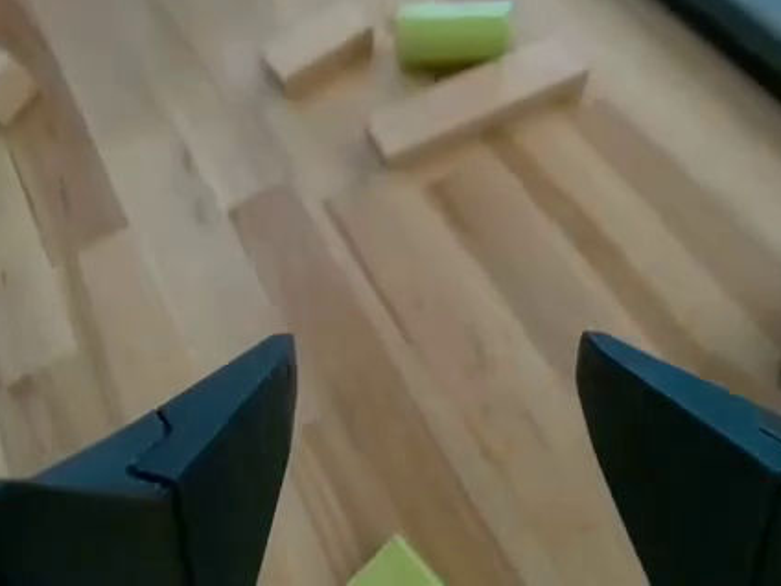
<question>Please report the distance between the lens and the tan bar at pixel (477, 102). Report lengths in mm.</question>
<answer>Roughly 308 millimetres.</answer>
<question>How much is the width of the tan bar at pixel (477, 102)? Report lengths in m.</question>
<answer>Roughly 0.033 metres.</answer>
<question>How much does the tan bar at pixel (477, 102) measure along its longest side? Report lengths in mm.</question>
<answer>Roughly 118 millimetres.</answer>
